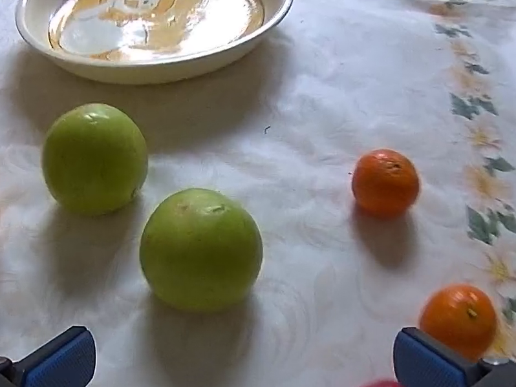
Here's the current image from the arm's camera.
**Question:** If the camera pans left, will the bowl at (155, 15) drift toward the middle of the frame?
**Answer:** yes

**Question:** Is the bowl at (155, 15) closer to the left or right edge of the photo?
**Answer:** left

